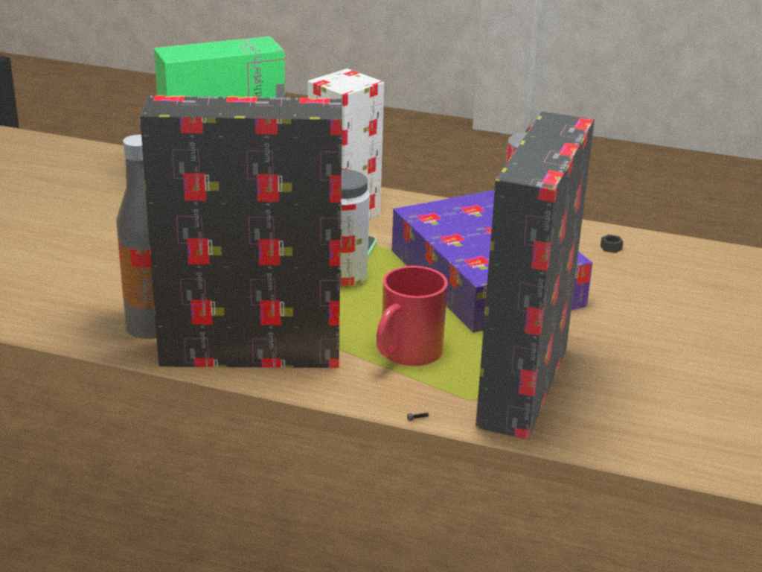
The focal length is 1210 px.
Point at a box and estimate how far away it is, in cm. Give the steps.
Location: (244, 229)
Opposite edges: (239, 366), (241, 97)
Apparent span = √((241 − 239)² + (366 − 97)²) = 269 px
Actual span ≈ 29.8 cm
Depth = focal length × actual span ÷ apparent span = 1210 × 29.8 ÷ 269 = 134.0 cm
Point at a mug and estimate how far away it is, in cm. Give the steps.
Location: (412, 317)
Opposite edges: (408, 365), (415, 266)
Apparent span = √((415 − 408)² + (365 − 266)²) = 99 px
Actual span ≈ 11.2 cm
Depth = focal length × actual span ÷ apparent span = 1210 × 11.2 ÷ 99 = 136.9 cm
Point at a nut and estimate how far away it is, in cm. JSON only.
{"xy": [612, 243], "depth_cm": 158.5}
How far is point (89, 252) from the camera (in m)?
1.553
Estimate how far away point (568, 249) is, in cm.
124.5
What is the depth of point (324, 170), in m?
1.216
